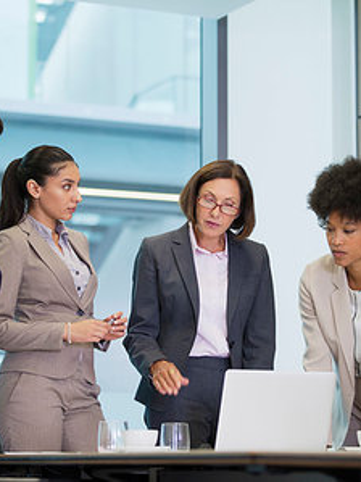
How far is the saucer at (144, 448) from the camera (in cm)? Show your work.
Opposite edges: (123, 449), (170, 449)
True span ≈ 12.7 cm
Span in the image = 170 − 123 = 47 px
Focal length ≈ 1030 px
Depth = focal length × true span / span in the image = 1030 × 12.7 / 47 = 278.3 cm
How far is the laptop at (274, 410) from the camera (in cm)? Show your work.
Opposite edges: (220, 410), (332, 410)
True span ≈ 28.2 cm
Span in the image = 332 − 220 = 112 px
Depth = focal length × true span / span in the image = 1030 × 28.2 / 112 = 259.3 cm
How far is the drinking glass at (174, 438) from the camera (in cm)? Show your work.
Opposite edges: (159, 436), (190, 436)
True span ≈ 8.4 cm
Span in the image = 190 − 159 = 31 px
Depth = focal length × true span / span in the image = 1030 × 8.4 / 31 = 279.1 cm
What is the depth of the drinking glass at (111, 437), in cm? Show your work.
Opposite edges: (111, 421), (111, 450)
True span ≈ 8.1 cm
Span in the image = 450 − 421 = 29 px
Depth = focal length × true span / span in the image = 1030 × 8.1 / 29 = 287.7 cm
